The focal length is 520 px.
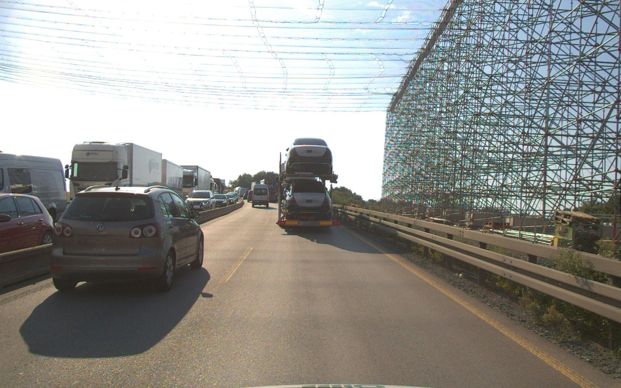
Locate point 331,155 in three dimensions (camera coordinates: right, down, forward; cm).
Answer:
(60, -134, 2045)

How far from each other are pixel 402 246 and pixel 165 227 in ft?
29.7

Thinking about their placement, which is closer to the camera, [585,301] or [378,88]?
[585,301]

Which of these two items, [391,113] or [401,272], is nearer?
[401,272]

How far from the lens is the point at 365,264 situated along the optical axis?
38.2ft

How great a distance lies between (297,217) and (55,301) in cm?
1511

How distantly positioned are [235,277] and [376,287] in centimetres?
260

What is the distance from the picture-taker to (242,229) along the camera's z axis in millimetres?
22323

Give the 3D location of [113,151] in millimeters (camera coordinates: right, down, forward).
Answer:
(-9933, -1862, 25609)

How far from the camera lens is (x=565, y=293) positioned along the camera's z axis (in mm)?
5970

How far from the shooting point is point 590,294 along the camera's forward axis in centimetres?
555

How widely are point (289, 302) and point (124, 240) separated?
2390 millimetres

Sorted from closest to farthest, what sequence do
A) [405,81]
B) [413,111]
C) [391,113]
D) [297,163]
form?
1. [297,163]
2. [413,111]
3. [405,81]
4. [391,113]

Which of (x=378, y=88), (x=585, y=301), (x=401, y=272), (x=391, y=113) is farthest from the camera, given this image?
(x=391, y=113)

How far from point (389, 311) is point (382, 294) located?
3.81ft

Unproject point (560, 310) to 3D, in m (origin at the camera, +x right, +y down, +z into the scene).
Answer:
(2.81, 1.31, 6.00)

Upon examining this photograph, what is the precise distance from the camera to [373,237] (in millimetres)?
19059

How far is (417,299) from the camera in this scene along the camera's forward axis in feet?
25.1

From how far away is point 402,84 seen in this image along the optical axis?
224 feet

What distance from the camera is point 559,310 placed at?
6359 millimetres

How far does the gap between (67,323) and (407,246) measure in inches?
425

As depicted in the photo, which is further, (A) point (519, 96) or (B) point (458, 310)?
(A) point (519, 96)

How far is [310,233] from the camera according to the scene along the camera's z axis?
2078cm
